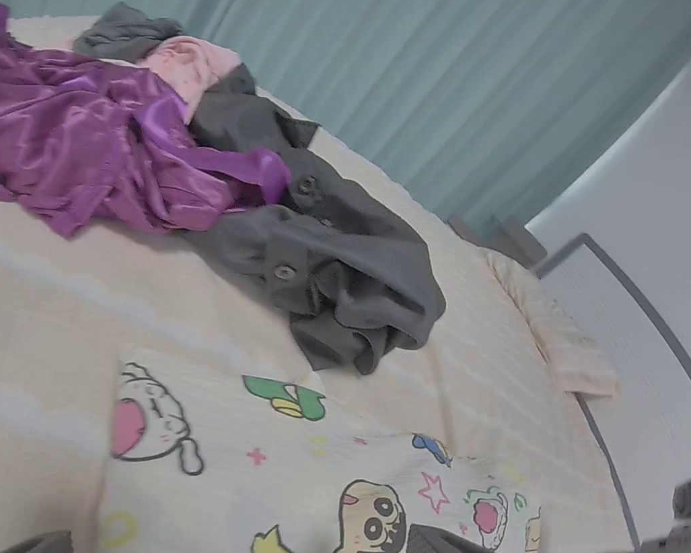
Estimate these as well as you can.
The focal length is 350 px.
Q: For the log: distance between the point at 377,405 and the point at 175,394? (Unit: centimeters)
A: approx 17.8 cm
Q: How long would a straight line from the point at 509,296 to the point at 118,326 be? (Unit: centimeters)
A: Straight line: 136.8 cm.
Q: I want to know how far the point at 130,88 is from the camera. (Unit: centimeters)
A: Somewhere near 23.2 cm.
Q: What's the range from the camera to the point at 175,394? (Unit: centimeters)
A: The depth is 11.4 cm.
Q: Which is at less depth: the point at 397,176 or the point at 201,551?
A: Should be the point at 201,551.
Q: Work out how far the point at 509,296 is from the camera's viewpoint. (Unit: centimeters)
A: Approximately 130.8 cm.
